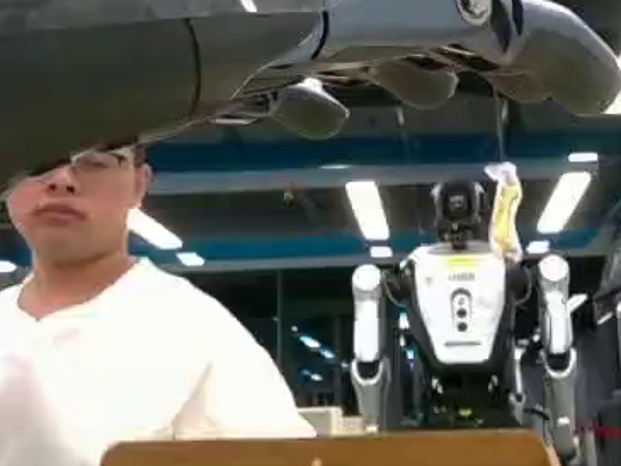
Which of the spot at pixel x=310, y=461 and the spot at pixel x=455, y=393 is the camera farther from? the spot at pixel x=455, y=393
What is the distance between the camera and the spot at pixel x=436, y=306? 1.91 m
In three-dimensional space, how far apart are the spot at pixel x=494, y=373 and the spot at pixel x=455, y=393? 0.12 m
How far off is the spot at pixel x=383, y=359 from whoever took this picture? 1.99 m
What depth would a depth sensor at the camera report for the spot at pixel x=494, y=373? 1.90 m
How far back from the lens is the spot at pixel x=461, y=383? 1.92 m
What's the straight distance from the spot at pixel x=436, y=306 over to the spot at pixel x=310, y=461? 1.64 m
